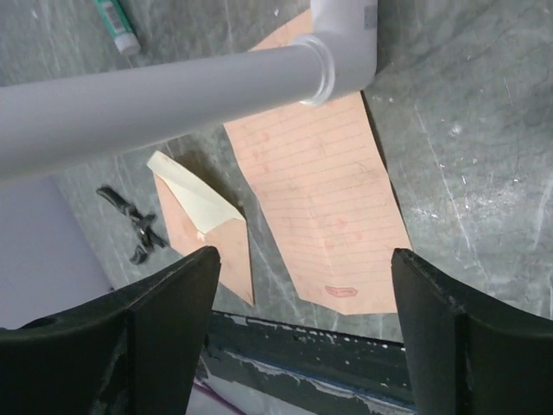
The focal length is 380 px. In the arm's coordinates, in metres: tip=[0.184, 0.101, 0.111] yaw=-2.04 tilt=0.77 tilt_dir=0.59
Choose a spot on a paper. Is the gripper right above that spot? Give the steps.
Paper: pixel (304, 147)
Going straight down, the gripper lands at: (424, 170)
Offset right in the image: about -0.088 m
Offset up in the image: about -0.005 m (measured in the arm's xy plane; from this camera angle, the point appears above the landing spot)
Image right, in the arm's axes = (cos(yaw), sin(yaw)) = (cos(-2.04), sin(-2.04)) = (-0.452, -0.892)
Image up, in the arm's axes = (-sin(yaw), cos(yaw)) = (0.892, -0.452)
Move = offset right * image right + offset up * image up = -0.088 * (-0.452, -0.892) + (-0.005) * (0.892, -0.452) = (0.035, 0.081) m
Goal = tip + move = (0.184, 0.101) + (0.035, 0.081) = (0.219, 0.182) m
Length of the move = sqrt(0.035^2 + 0.081^2) = 0.088 m
Lined up (within 0.02 m)? 0.088 >= 0.02, so no
